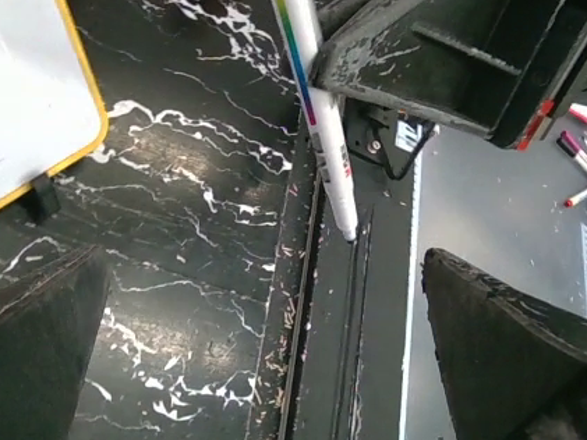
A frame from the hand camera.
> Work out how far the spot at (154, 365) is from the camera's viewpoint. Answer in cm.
41.9 centimeters from the camera.
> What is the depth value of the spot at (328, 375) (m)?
Somewhere near 0.507 meters.
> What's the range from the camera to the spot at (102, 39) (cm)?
Maybe 45.5 centimeters.
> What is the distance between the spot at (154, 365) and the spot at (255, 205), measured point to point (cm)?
Just about 17.0 centimeters.
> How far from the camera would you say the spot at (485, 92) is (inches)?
It's 7.4 inches away.
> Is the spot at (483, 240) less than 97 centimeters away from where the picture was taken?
yes
